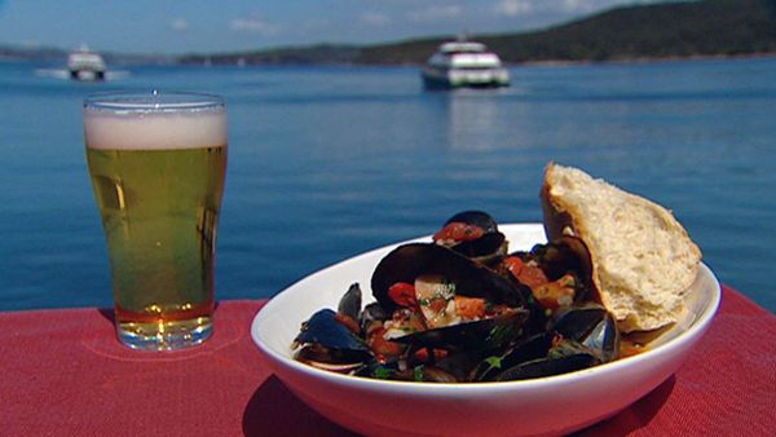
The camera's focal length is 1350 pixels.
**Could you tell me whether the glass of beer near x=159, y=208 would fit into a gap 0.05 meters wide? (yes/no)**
No.

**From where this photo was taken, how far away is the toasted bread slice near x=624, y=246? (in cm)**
68.7

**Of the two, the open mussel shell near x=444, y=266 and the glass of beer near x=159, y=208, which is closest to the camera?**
open mussel shell

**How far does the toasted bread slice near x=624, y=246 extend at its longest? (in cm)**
10.0

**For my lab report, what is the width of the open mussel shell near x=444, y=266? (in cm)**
4.0

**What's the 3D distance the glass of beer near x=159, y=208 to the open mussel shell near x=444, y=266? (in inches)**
7.2

